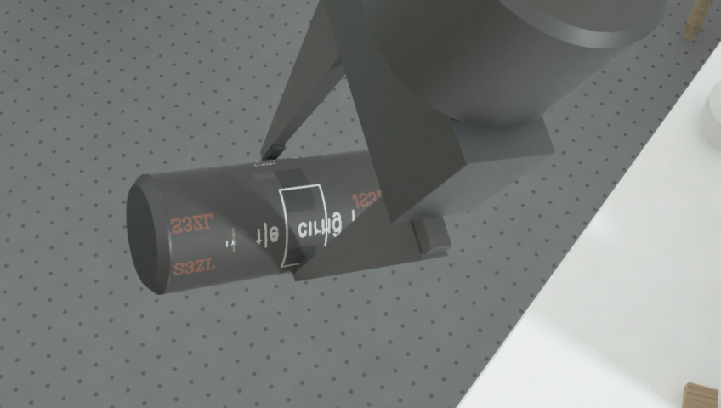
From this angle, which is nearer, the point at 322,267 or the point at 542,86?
the point at 542,86

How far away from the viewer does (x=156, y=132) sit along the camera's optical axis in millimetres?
1708

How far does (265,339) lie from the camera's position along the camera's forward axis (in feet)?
4.946

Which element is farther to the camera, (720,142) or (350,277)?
(350,277)

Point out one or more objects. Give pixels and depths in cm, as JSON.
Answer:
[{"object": "can", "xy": [242, 218], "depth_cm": 40.6}]

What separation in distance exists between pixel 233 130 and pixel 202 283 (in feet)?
4.338

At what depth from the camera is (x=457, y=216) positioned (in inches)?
64.12

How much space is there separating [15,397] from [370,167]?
118.3cm

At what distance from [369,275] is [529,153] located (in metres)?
1.285

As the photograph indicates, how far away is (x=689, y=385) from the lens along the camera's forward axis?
753mm

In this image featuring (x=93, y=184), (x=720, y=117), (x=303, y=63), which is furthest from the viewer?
(x=93, y=184)

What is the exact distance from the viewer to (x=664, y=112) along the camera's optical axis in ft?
5.737

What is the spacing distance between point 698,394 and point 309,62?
1.661ft

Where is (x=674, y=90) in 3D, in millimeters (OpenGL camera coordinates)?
(588, 212, -1775)

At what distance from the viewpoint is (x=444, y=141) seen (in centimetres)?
28.8

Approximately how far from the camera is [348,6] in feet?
1.079

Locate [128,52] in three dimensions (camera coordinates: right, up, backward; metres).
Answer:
(-0.440, 0.288, -1.801)

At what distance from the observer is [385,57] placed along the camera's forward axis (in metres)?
0.276
